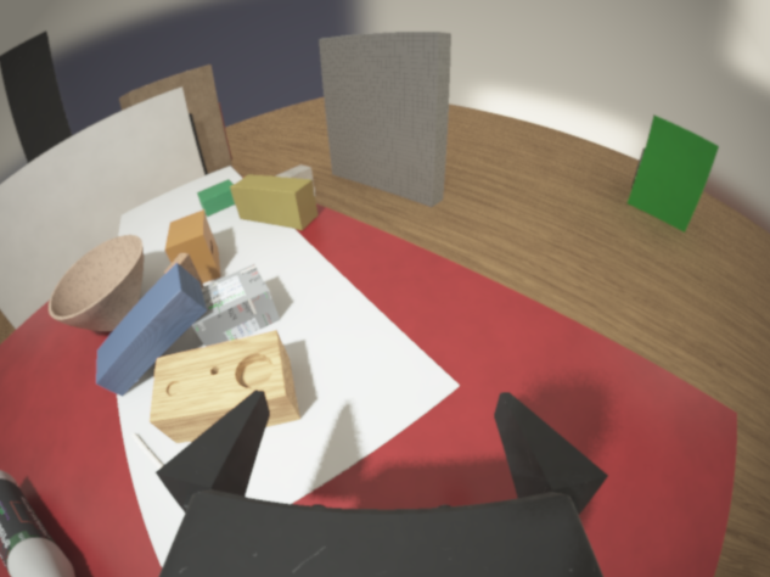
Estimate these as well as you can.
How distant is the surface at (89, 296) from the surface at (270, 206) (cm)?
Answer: 27
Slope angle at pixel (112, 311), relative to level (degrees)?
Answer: 59
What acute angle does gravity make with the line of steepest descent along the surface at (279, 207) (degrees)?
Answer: 0
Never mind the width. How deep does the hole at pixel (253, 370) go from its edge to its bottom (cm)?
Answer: 1
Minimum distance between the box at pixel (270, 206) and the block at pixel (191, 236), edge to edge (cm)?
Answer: 7
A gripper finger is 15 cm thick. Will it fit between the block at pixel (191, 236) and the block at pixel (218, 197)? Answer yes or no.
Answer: no
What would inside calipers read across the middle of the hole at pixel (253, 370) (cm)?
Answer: 3
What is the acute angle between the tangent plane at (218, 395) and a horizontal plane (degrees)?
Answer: 0
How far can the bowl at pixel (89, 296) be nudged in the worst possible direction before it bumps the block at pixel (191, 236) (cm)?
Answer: 3
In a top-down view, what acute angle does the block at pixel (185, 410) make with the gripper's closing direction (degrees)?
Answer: 18
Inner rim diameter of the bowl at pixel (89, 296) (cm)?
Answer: 13
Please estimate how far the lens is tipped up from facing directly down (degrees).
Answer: 47
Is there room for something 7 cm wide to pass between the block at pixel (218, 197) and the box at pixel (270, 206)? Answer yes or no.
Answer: no
